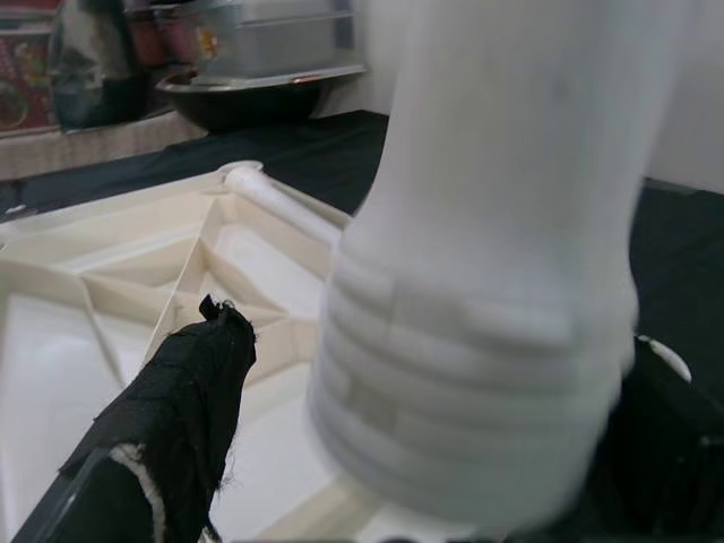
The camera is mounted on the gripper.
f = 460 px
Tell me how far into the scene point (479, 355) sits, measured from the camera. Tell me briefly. Around 65 mm.
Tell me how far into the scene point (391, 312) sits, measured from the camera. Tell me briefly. Around 71 mm.
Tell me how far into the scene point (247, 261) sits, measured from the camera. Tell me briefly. Around 425 mm.
